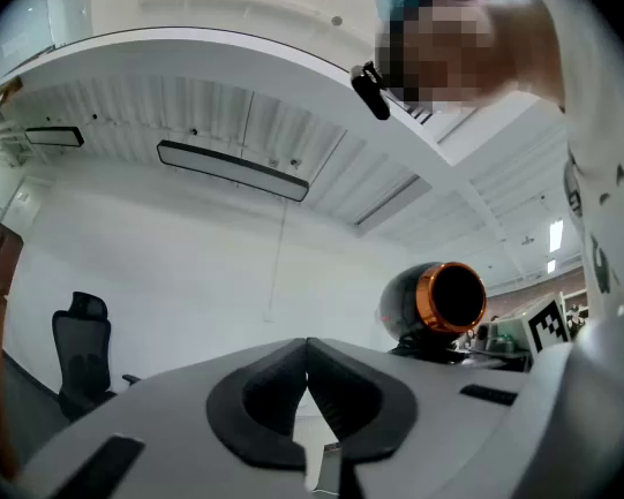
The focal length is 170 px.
[request] Depth estimate for the long ceiling light seen at (x=232, y=172), please.
[reply] Around 1.1 m.
